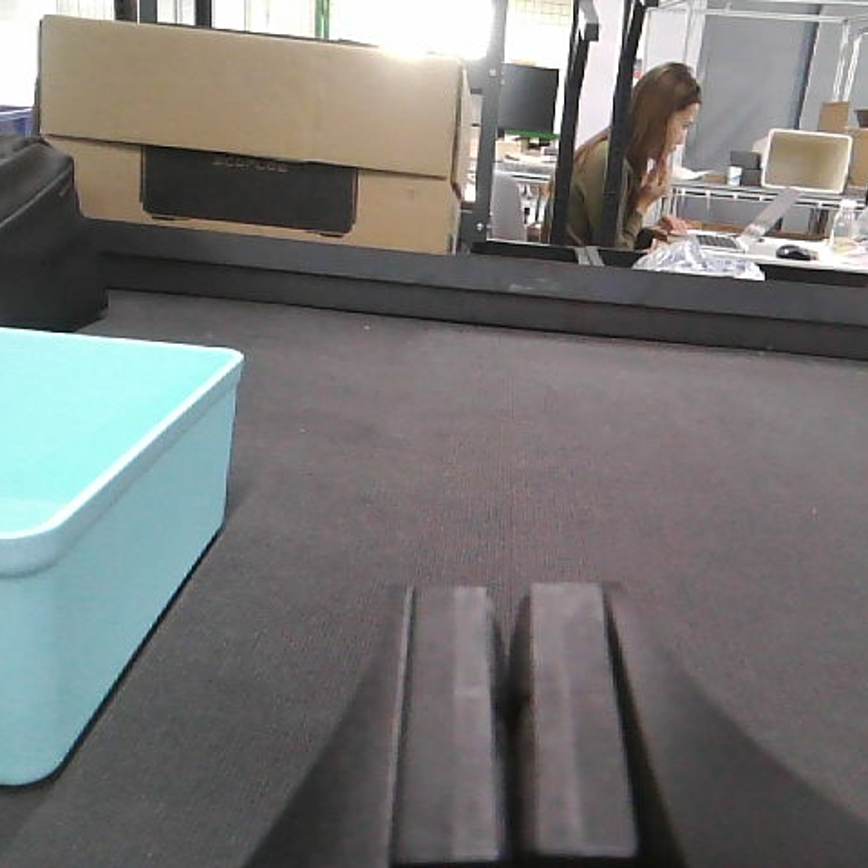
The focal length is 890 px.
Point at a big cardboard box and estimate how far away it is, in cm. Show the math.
Location: (286, 136)
Endpoints: (39, 112), (467, 156)
Span in pixels = √((467 − 39)² + (156 − 112)²) = 430 px
Actual span ≈ 47.7 cm
Depth = focal length × actual span / span in pixels = 890 × 47.7 / 430 = 98.7 cm
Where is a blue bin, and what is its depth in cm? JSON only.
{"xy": [76, 451], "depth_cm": 50.4}
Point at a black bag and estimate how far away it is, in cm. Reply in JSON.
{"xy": [8, 254], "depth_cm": 76.4}
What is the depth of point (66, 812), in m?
0.30
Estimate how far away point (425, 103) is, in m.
0.99
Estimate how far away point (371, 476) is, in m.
0.60
